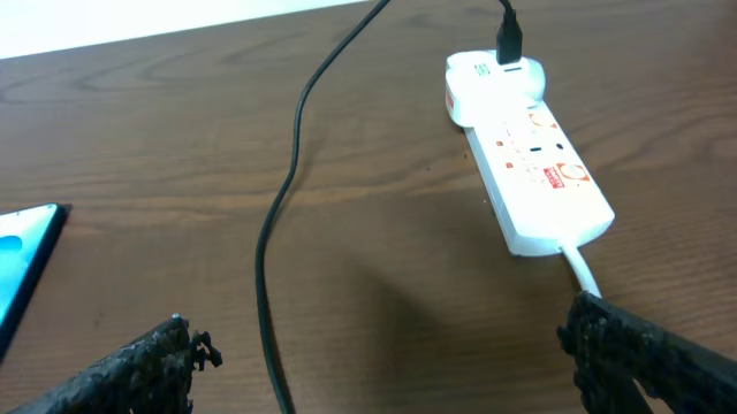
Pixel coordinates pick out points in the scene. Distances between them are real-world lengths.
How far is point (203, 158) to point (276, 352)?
The distance is about 20.2 cm.
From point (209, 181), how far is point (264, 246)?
Roughly 9.5 cm.
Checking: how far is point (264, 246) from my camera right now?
The camera is 26.9 cm from point (264, 246).
